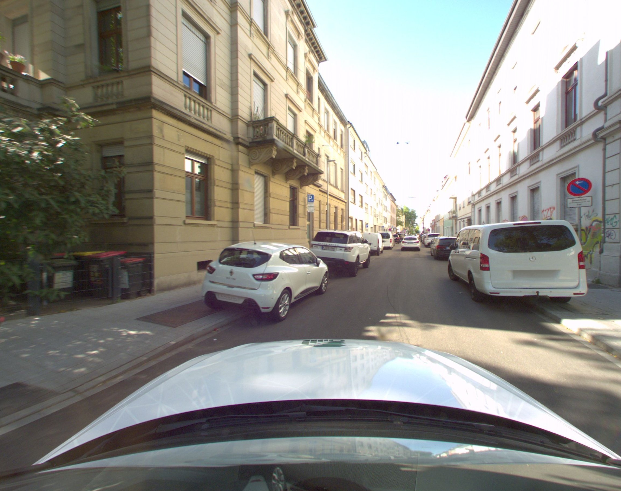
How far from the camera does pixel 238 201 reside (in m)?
9.52

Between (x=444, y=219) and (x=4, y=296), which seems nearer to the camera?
(x=4, y=296)

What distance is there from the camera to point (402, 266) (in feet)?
42.9

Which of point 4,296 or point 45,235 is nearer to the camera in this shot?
point 45,235

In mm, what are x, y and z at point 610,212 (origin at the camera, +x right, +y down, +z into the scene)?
(8492, -924, 7099)

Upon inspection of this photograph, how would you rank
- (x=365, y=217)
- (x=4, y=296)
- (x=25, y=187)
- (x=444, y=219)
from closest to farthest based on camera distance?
(x=25, y=187) < (x=4, y=296) < (x=365, y=217) < (x=444, y=219)

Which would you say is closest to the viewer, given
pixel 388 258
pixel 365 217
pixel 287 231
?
pixel 287 231

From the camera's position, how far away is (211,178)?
8746 mm

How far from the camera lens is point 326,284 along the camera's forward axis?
7815 millimetres

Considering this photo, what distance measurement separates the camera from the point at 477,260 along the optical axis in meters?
5.80

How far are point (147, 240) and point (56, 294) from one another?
2176mm

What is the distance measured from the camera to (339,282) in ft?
30.2

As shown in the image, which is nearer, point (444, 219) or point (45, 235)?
point (45, 235)

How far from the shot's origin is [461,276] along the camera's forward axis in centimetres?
791

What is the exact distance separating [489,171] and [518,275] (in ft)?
60.6

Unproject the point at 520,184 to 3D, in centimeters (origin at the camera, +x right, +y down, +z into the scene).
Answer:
(1119, -317, 1349)

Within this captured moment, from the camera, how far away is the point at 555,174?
10.1 meters

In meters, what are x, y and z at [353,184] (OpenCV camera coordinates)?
(4.77, -6.57, 28.52)

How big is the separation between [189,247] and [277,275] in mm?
4133

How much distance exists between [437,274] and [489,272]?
17.2 ft

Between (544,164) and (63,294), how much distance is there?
16206 millimetres

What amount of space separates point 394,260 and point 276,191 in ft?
29.4

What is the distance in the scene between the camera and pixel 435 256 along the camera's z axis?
665 inches
